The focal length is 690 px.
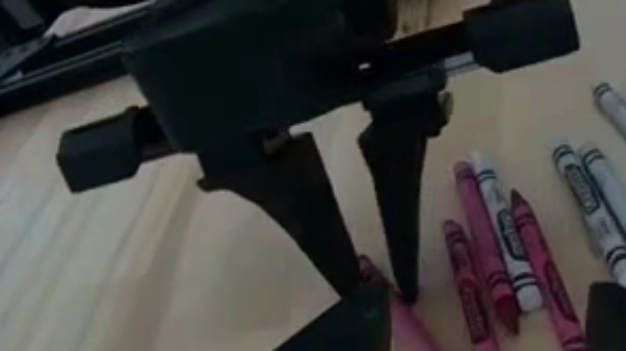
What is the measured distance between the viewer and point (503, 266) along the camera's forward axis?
9.66 inches

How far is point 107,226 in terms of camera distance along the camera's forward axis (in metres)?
0.41

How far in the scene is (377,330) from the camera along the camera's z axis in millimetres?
87

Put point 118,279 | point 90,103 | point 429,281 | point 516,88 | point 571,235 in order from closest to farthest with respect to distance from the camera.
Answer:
point 571,235 < point 429,281 < point 516,88 < point 118,279 < point 90,103

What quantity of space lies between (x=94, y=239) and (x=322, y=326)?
0.34m

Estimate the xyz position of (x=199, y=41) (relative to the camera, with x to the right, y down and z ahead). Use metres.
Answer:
(-0.027, -0.033, 0.179)

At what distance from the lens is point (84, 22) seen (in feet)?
2.24

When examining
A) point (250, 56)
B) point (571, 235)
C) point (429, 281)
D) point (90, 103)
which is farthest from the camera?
point (90, 103)

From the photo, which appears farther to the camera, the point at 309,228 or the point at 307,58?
the point at 309,228

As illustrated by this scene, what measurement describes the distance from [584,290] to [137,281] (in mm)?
224

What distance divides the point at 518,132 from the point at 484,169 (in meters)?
0.03

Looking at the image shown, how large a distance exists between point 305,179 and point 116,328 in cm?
14.4

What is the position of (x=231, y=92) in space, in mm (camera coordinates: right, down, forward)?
(-20, -22, 188)

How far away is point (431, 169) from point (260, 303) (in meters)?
0.10

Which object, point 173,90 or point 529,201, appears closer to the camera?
point 173,90

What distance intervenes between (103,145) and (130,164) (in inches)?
0.41

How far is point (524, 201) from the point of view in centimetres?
26.4

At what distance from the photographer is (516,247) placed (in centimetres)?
24.8

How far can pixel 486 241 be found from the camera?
0.26 metres

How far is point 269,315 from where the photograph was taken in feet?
0.97

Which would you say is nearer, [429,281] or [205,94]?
[205,94]

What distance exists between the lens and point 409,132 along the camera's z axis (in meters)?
0.23

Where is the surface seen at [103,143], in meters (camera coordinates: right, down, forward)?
(-0.068, -0.010, 0.244)
